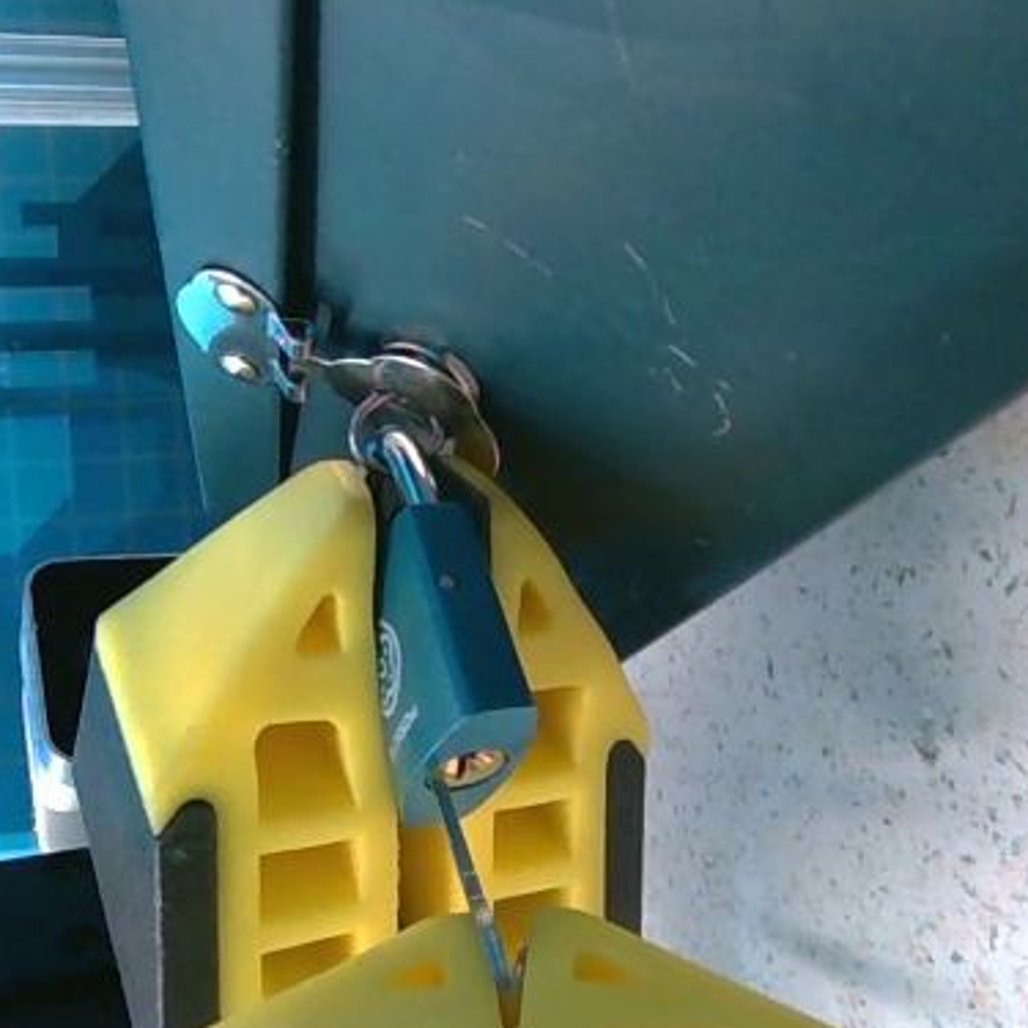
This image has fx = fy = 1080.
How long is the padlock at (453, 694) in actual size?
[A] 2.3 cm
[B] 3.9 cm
B
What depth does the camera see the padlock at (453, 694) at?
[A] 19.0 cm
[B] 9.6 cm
B
